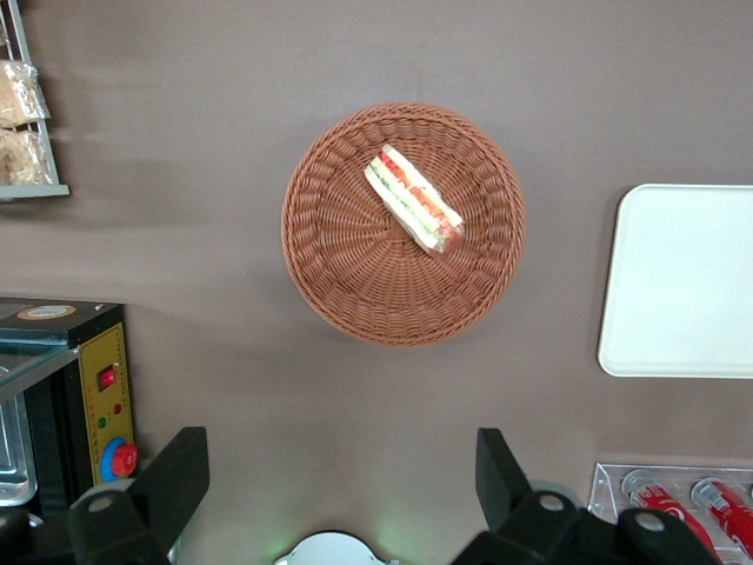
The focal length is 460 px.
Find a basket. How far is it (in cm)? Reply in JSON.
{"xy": [341, 270], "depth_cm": 60.4}
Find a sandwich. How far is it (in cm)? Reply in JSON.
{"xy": [413, 201], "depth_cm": 49.8}
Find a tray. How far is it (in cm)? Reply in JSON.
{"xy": [682, 283], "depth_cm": 61.3}
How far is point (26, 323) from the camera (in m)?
0.535
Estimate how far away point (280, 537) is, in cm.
72.7
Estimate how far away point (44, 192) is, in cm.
55.4
